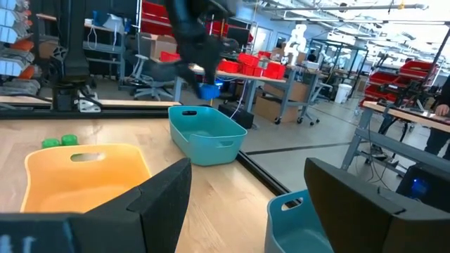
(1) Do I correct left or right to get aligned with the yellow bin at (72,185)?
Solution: left
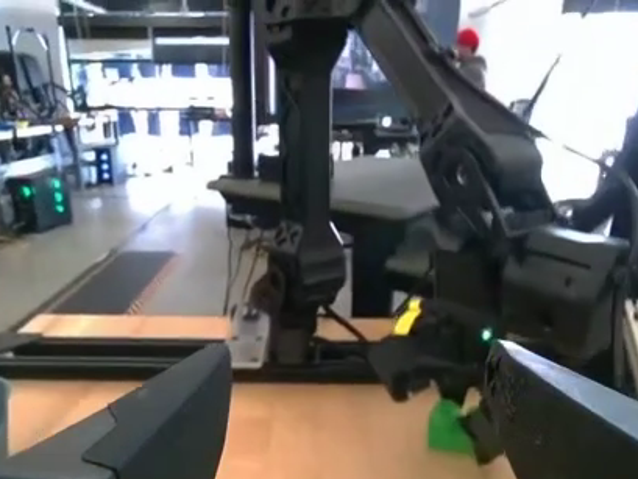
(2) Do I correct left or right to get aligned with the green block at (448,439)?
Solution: right
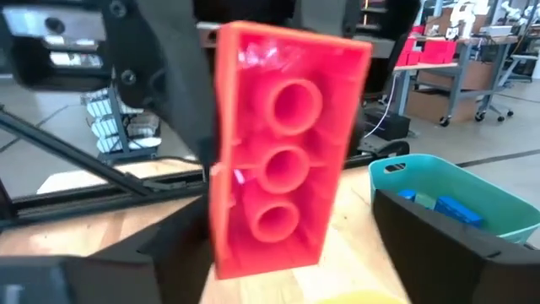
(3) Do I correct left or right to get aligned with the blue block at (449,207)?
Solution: right
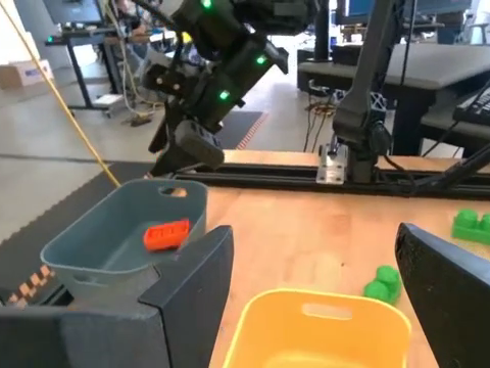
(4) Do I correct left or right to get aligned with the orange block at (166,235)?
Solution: left
